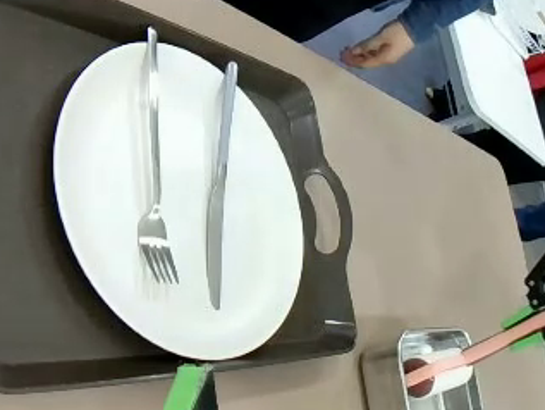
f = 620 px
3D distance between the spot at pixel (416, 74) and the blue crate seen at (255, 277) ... No blue crate in this image
Distance (the spot at pixel (35, 149), the plate seen at (109, 229)) ... 7.6cm
